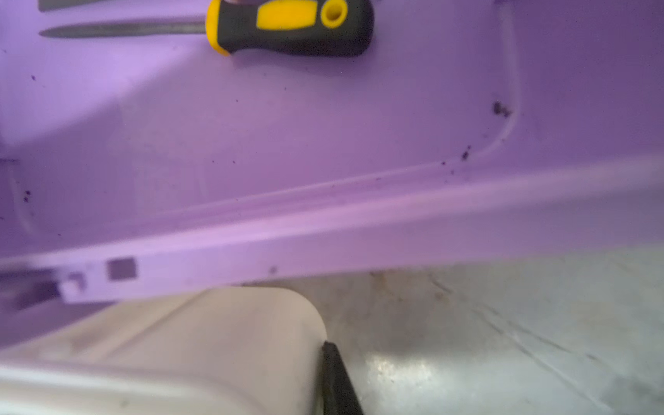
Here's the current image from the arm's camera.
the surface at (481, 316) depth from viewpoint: 100 mm
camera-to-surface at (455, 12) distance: 87 mm
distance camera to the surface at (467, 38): 87 mm
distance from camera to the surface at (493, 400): 102 mm
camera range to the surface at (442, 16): 89 mm
